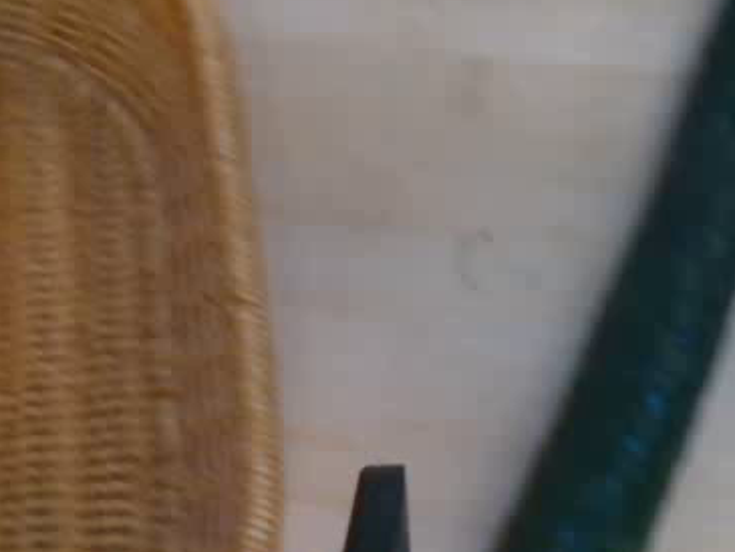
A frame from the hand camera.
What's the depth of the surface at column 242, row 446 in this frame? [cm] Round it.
37 centimeters
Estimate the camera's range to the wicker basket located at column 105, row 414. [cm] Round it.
41 centimeters
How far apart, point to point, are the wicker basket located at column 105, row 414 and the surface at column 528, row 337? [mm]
142 millimeters
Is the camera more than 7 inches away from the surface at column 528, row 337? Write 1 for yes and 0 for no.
1
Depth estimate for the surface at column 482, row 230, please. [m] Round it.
0.41 meters
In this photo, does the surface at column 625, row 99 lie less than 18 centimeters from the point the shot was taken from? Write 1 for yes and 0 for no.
0
